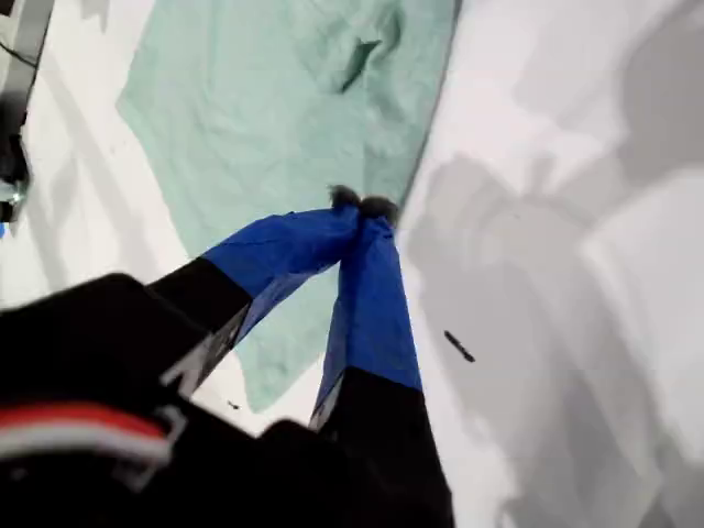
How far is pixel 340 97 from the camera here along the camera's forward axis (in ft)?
1.090

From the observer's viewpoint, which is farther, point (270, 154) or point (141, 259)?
point (141, 259)

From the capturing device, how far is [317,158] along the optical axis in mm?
345

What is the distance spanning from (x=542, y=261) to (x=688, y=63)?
0.301ft

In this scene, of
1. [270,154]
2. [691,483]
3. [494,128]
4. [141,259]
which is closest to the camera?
[691,483]

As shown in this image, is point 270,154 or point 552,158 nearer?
point 552,158

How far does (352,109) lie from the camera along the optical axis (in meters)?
0.324

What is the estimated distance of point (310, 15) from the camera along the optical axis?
0.339m

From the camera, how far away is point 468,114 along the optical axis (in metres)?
0.269

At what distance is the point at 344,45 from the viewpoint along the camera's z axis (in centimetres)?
31.5

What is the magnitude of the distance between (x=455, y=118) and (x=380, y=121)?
0.043 meters

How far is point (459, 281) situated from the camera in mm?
267

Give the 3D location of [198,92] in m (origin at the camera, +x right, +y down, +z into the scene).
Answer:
(-0.128, -0.146, 0.462)

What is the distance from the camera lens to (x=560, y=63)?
237 mm

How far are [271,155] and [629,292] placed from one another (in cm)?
25.2

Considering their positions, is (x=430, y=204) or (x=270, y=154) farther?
(x=270, y=154)

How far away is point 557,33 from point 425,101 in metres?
0.069

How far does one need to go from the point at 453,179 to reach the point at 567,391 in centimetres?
11.3

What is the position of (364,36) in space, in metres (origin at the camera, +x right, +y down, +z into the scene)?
(0.009, -0.128, 0.305)

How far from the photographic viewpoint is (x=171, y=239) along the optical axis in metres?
0.529

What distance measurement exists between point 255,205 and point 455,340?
0.194 metres

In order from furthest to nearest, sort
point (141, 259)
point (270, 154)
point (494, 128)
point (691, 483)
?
point (141, 259) > point (270, 154) > point (494, 128) > point (691, 483)

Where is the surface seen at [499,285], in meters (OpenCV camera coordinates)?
(0.071, 0.010, 0.252)
